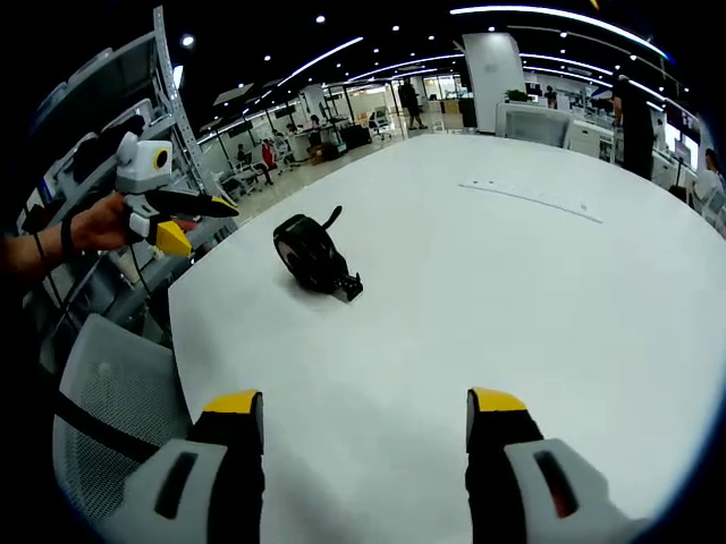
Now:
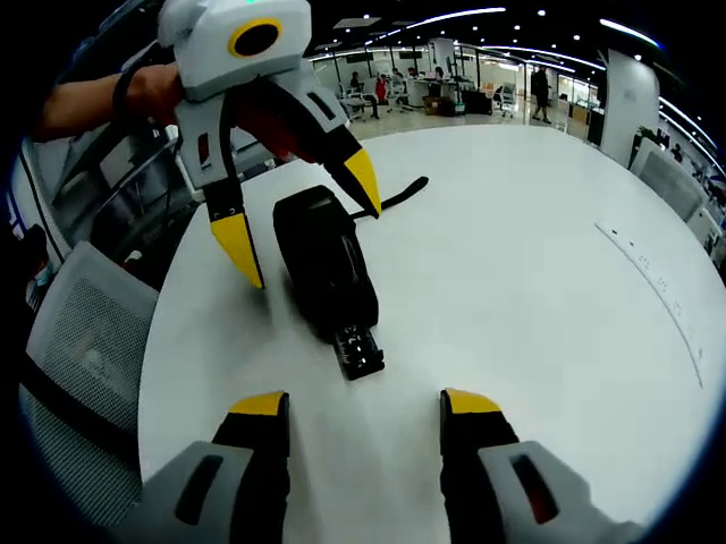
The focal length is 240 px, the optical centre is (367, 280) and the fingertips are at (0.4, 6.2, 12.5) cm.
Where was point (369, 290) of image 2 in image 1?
[342, 262]
